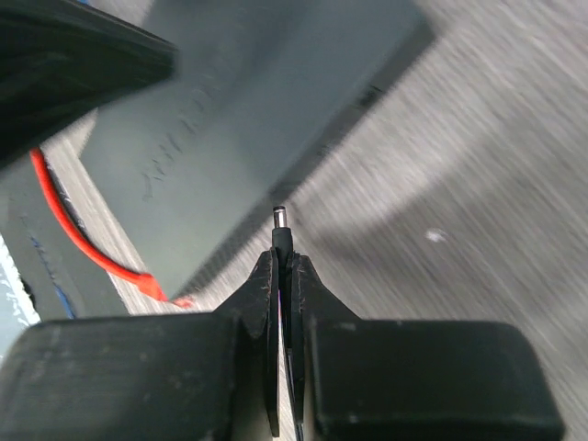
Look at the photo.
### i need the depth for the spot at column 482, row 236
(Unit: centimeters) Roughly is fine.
About 13cm.

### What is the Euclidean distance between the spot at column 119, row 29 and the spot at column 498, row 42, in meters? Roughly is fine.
About 0.12m.

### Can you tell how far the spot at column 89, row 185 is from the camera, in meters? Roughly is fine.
About 0.24m.

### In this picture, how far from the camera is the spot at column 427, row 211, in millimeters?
About 133mm.

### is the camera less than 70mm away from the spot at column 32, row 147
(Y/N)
N.

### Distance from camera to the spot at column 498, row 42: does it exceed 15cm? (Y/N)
N.

